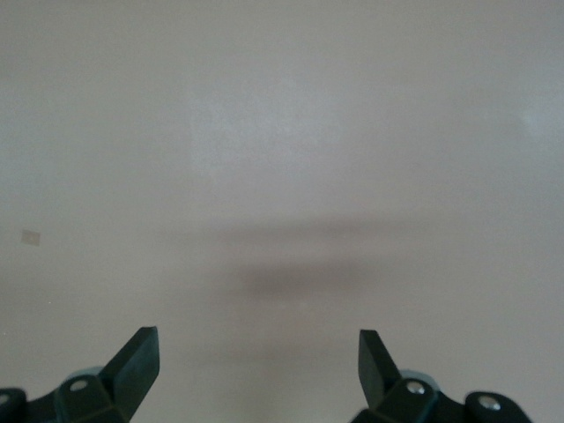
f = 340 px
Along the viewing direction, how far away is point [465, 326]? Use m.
0.594 metres.
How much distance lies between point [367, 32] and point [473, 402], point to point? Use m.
0.564 metres.
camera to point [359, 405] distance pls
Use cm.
60.9 centimetres.
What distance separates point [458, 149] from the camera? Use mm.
561 millimetres.
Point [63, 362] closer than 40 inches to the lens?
Yes.
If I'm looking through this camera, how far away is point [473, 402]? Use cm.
9.7 centimetres.
